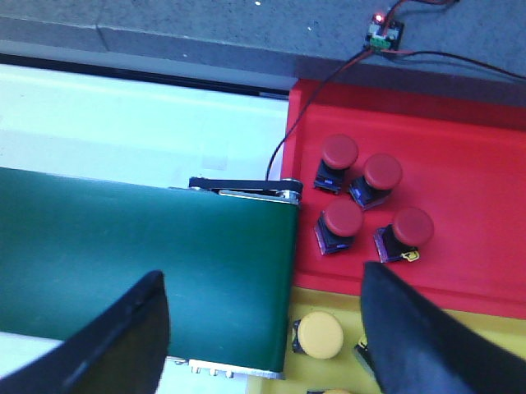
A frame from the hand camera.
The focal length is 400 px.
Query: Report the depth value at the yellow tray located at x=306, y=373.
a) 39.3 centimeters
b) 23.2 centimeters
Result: a
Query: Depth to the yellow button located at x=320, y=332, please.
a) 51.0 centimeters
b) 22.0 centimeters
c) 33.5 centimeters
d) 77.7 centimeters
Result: c
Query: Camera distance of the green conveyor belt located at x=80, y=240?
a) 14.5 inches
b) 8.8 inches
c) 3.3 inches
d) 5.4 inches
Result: a
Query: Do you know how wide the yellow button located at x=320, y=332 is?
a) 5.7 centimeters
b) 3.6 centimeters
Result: b
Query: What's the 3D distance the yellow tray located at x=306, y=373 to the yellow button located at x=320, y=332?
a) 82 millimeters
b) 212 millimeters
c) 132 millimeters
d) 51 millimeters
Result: a
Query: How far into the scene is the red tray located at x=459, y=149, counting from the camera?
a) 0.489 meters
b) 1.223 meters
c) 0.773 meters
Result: a
